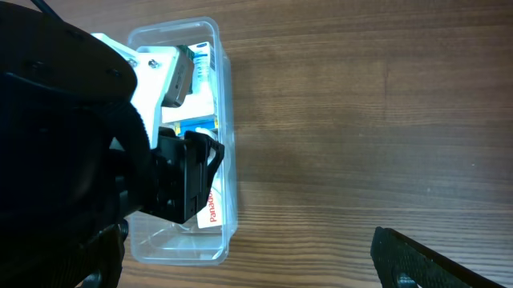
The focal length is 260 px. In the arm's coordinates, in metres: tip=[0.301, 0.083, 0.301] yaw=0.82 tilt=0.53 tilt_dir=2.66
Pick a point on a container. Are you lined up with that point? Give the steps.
Container: at (168, 243)
Where the gripper would land: (286, 182)
Gap right in the picture ≈ -0.168 m
Gap up in the picture ≈ -0.088 m
Picture right, in the arm's axes = (cos(yaw), sin(yaw)) = (cos(0.82), sin(0.82)) = (0.682, 0.731)
Picture up, in the arm's axes = (-sin(yaw), cos(yaw)) = (-0.731, 0.682)
Move = gap right · picture right + gap up · picture up = -0.168 · (0.682, 0.731) + (-0.088) · (-0.731, 0.682) = (-0.050, -0.183) m
Goal = tip + move = (0.301, 0.083) + (-0.050, -0.183) = (0.251, -0.100) m
Distance to move = √((-0.050)² + (-0.183)²) = 0.190 m
Lined up (within 0.02 m)? 0.190 ≥ 0.02, so no
